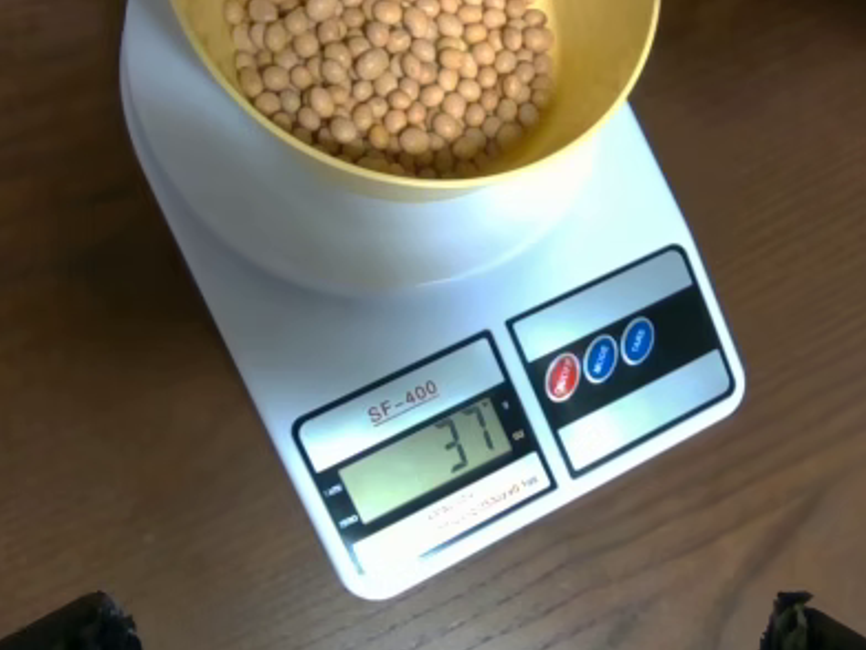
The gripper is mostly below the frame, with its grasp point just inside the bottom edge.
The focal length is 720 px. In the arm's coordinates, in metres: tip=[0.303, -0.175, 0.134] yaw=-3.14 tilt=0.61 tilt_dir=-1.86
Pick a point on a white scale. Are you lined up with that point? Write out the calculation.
White scale: at (467, 385)
Going straight down, the gripper lands at: (371, 557)
Gap right in the picture ≈ 0.027 m
Gap up in the picture ≈ 0.053 m
Picture right, in the arm's axes = (cos(yaw), sin(yaw)) = (cos(-3.14), sin(-3.14)) = (-1.000, -0.002)
Picture up, in the arm's axes = (-sin(yaw), cos(yaw)) = (0.002, -1.000)
Move = gap right × picture right + gap up × picture up = 0.027 × (-1.000, -0.002) + 0.053 × (0.002, -1.000) = (-0.027, -0.053) m
New position = tip + move = (0.303, -0.175) + (-0.027, -0.053) = (0.276, -0.228) m
Distance to move = √((-0.027)² + (-0.053)²) = 0.059 m
Lined up (within 0.02 m)? 0.059 ≥ 0.02, so no
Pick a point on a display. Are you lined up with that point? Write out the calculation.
Display: at (458, 441)
Going straight down, the gripper lands at: (371, 557)
Gap right in the picture ≈ 0.026 m
Gap up in the picture ≈ 0.036 m
Picture right, in the arm's axes = (cos(yaw), sin(yaw)) = (cos(-3.14), sin(-3.14)) = (-1.000, -0.002)
Picture up, in the arm's axes = (-sin(yaw), cos(yaw)) = (0.002, -1.000)
Move = gap right × picture right + gap up × picture up = 0.026 × (-1.000, -0.002) + 0.036 × (0.002, -1.000) = (-0.026, -0.036) m
New position = tip + move = (0.303, -0.175) + (-0.026, -0.036) = (0.277, -0.211) m
Distance to move = √((-0.026)² + (-0.036)²) = 0.044 m
Lined up (within 0.02 m)? 0.044 ≥ 0.02, so no
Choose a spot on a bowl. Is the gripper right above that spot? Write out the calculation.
Bowl: at (610, 60)
Going straight down, the gripper lands at: (371, 557)
Gap right in the picture ≈ 0.053 m
Gap up in the picture ≈ 0.133 m
Picture right, in the arm's axes = (cos(yaw), sin(yaw)) = (cos(-3.14), sin(-3.14)) = (-1.000, -0.002)
Picture up, in the arm's axes = (-sin(yaw), cos(yaw)) = (0.002, -1.000)
Move = gap right × picture right + gap up × picture up = 0.053 × (-1.000, -0.002) + 0.133 × (0.002, -1.000) = (-0.053, -0.133) m
New position = tip + move = (0.303, -0.175) + (-0.053, -0.133) = (0.250, -0.308) m
Distance to move = √((-0.053)² + (-0.133)²) = 0.143 m
Lined up (within 0.02 m)? 0.143 ≥ 0.02, so no
